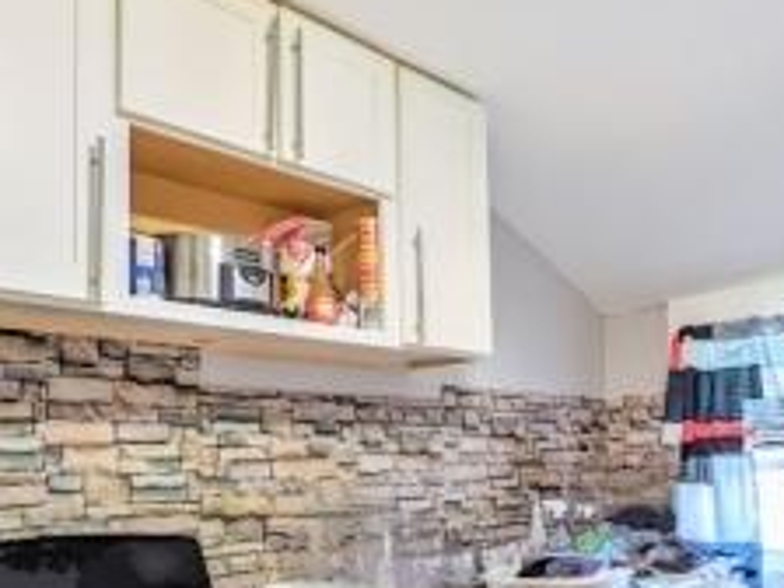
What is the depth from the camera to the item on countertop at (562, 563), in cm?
251.8
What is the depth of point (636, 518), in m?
3.359
